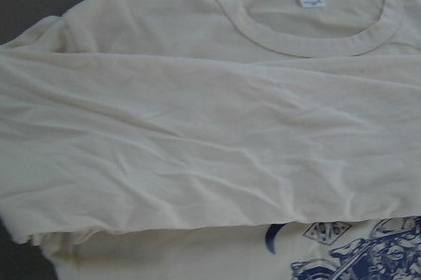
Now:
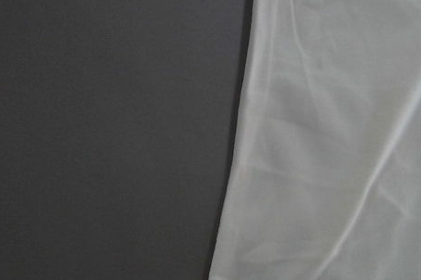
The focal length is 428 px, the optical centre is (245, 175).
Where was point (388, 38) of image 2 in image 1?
out of view
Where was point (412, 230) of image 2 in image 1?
out of view
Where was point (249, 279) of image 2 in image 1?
out of view
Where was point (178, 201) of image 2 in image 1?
out of view
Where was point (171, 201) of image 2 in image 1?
out of view
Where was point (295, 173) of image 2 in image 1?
out of view
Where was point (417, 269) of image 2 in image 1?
out of view
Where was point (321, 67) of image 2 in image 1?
out of view
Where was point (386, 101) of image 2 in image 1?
out of view
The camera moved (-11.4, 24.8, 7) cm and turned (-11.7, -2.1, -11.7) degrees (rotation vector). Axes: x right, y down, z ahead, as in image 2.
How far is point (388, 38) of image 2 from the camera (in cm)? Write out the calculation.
Match in image 1: out of view, so can't triangulate
Depth ≈ 20.1 cm
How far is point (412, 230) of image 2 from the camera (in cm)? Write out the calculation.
Match in image 1: out of view, so can't triangulate
Depth ≈ 20.2 cm
